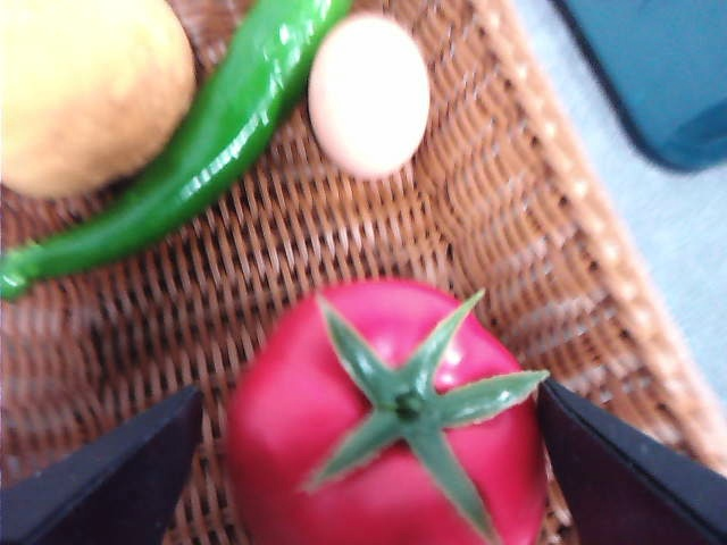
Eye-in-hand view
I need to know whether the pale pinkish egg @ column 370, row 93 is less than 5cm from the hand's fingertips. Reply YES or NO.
NO.
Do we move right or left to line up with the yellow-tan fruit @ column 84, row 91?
Left.
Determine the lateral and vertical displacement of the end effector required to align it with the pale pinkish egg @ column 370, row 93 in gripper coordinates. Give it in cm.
Left 0.1cm; up 6.7cm.
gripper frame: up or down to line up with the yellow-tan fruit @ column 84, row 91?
Up.
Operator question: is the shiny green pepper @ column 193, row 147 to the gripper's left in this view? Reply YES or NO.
YES.
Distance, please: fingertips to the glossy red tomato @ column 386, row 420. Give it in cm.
~1.5cm.
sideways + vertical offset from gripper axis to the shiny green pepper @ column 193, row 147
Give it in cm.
Left 6.3cm; up 4.9cm.
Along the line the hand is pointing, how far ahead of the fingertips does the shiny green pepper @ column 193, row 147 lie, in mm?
~80mm.
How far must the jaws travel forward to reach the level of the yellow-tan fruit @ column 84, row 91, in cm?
~4.6cm.
